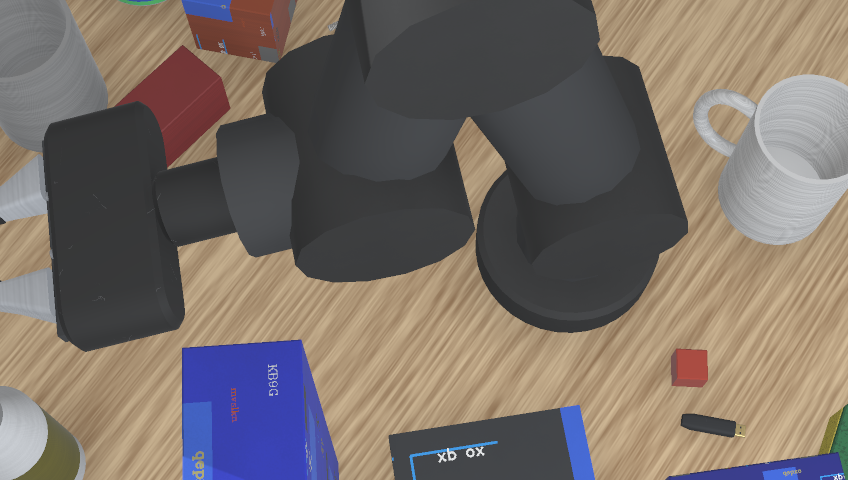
The distance separating the block located at (689, 368) and the spot at pixel (816, 141) is roughly 18.4 cm.
For the spot at pixel (307, 236) versus the block located at (689, 368), the deeper object is the block located at (689, 368).
The plug located at (712, 425) lies at a distance from the mug located at (796, 142) of about 21.1 cm.
Measured from the camera, the plug located at (712, 425) is 82.2 cm away.
From the lens, the spot at pixel (816, 141) is about 86.8 cm away.
